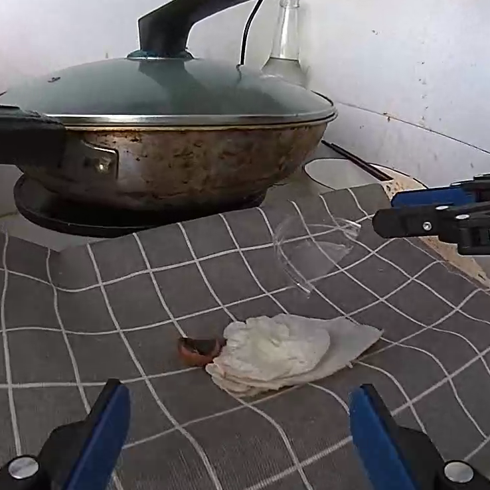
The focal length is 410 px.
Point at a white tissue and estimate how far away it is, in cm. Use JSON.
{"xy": [268, 354], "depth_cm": 18.7}
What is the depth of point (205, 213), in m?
0.30
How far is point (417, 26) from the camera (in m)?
0.38
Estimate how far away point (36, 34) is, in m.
0.36
